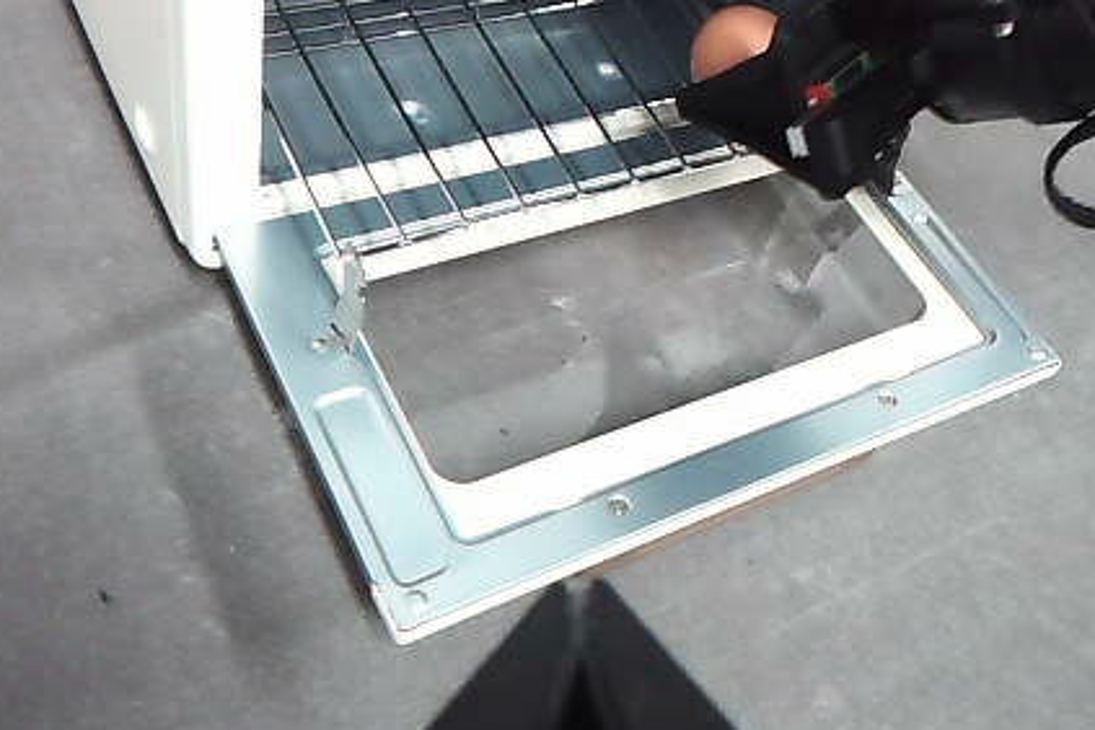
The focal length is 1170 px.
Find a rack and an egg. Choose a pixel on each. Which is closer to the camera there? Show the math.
Rack: at (477, 58), depth ≈ 52.6 cm
Egg: at (736, 32), depth ≈ 47.8 cm
Depths: 47.8 < 52.6
Closer: egg
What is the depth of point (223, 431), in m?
0.416
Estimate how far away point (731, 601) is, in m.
0.426
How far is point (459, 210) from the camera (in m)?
0.457
